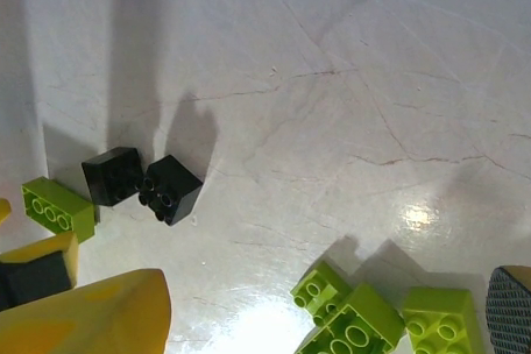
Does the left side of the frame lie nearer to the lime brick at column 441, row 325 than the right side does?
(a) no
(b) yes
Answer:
(a) no
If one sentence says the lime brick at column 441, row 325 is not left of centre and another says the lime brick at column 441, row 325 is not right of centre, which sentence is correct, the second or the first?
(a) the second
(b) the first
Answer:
(b) the first
